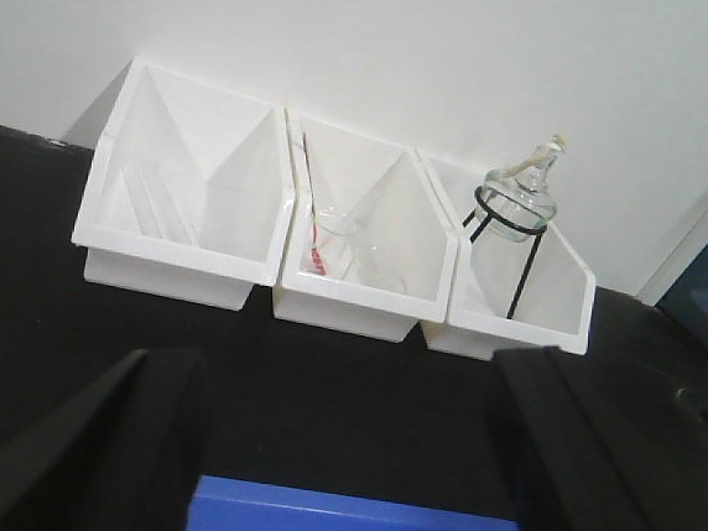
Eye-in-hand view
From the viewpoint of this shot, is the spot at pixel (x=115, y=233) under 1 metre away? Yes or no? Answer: yes
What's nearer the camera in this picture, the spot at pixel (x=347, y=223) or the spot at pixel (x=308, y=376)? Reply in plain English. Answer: Looks like the spot at pixel (x=308, y=376).
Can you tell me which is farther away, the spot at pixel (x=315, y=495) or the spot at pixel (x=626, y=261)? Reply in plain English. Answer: The spot at pixel (x=626, y=261) is further away.
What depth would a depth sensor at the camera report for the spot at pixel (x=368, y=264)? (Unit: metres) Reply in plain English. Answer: Roughly 0.662 metres from the viewpoint.
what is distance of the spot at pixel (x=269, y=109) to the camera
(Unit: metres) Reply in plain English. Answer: Roughly 0.629 metres.
